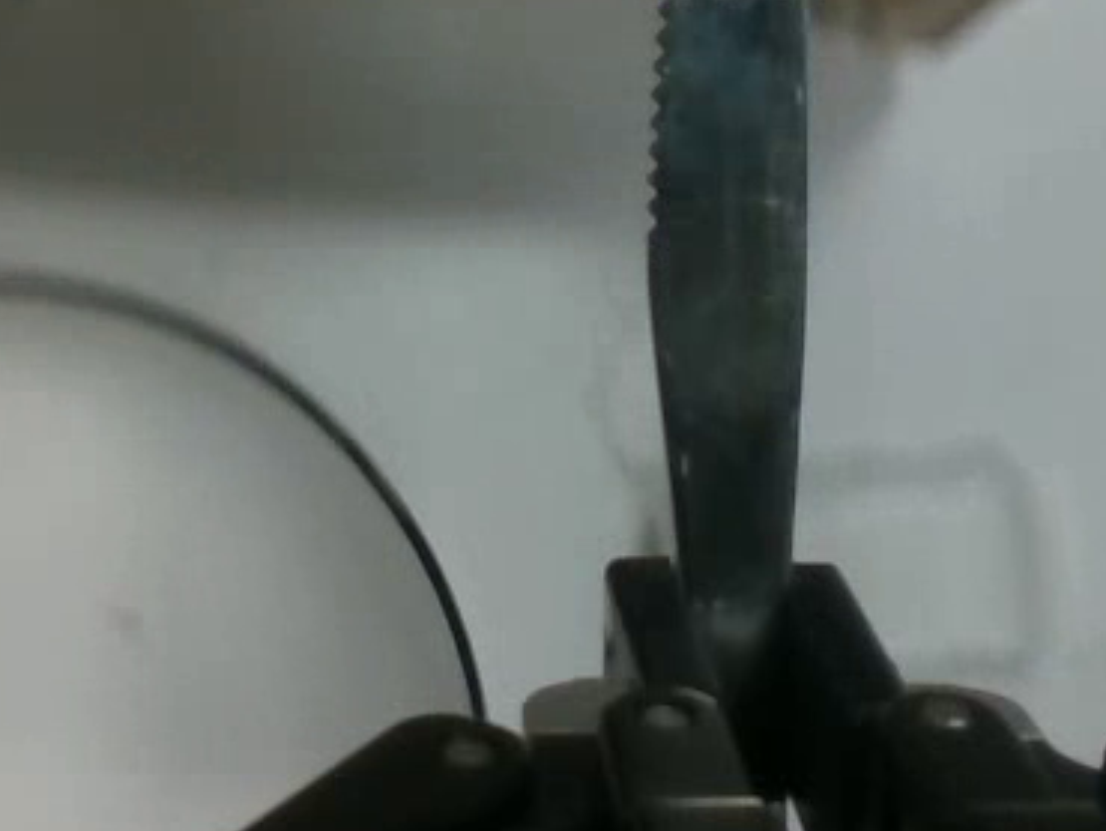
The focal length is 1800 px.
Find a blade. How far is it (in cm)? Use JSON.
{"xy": [733, 67], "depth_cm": 17.1}
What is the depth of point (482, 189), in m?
0.370
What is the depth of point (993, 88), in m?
0.373
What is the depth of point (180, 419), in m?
0.360
